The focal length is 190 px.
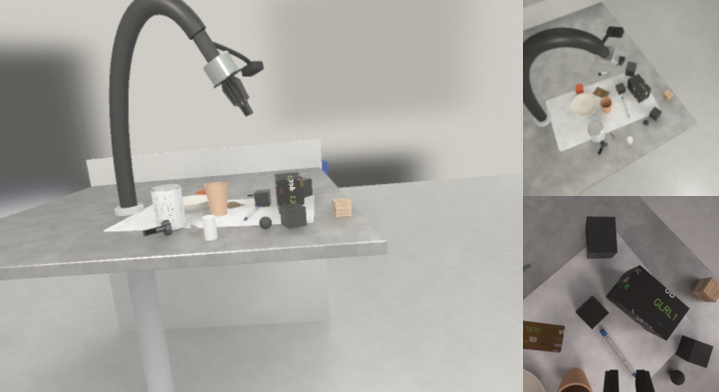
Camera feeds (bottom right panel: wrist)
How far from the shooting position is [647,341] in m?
0.412

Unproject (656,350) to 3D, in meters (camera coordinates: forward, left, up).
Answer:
(0.417, -0.077, -0.125)

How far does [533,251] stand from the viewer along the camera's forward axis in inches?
14.04

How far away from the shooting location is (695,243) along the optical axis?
4.697 ft

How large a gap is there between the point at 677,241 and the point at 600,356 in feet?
1.010

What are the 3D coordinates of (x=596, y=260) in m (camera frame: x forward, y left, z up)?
(0.386, 0.051, 0.070)

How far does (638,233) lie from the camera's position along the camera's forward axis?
1.342ft

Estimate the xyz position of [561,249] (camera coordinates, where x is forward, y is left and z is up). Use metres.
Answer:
(0.369, 0.121, 0.091)

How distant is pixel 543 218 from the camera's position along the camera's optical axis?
14.23 inches

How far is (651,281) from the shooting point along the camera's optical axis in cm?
31.5

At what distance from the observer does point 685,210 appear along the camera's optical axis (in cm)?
141.5

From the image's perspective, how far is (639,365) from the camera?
40.7cm

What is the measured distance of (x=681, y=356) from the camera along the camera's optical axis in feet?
1.329

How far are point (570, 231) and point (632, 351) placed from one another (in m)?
0.285
